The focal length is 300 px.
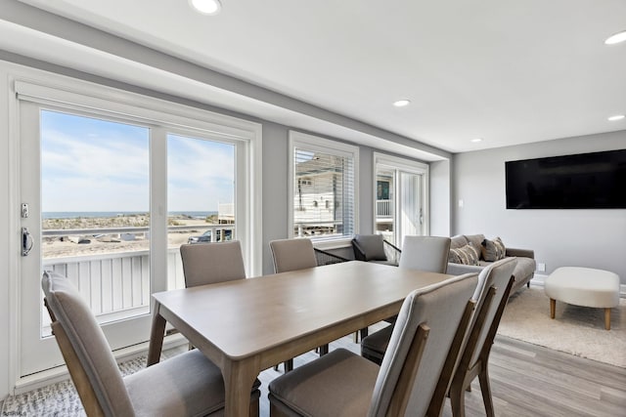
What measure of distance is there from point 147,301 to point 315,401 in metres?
2.05

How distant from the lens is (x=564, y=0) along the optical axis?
1.60 m

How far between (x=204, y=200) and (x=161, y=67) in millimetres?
1239

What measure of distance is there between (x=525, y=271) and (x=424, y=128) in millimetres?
2302

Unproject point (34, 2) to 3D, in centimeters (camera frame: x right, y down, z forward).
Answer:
(-148, -110, 160)

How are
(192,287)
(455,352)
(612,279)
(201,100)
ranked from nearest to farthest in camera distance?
(455,352), (192,287), (201,100), (612,279)

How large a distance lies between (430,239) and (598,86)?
2097mm

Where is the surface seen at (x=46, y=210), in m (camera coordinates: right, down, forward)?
(-1.87, 0.01, 2.11)

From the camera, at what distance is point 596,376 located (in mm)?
2174

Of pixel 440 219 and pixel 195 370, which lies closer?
pixel 195 370

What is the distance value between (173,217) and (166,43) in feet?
4.65

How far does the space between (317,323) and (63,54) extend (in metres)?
2.23

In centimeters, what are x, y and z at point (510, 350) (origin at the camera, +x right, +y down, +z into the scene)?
(170, 122, 259)

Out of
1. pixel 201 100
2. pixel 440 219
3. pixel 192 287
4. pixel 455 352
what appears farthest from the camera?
pixel 440 219

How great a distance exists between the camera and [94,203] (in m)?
2.31

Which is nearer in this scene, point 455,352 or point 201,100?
point 455,352

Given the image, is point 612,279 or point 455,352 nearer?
point 455,352

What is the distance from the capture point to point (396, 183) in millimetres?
5504

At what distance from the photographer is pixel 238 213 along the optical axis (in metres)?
3.16

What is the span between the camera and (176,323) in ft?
4.39

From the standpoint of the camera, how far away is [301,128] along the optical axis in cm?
359

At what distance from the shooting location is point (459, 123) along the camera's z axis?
387 centimetres

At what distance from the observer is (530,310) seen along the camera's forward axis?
355 centimetres
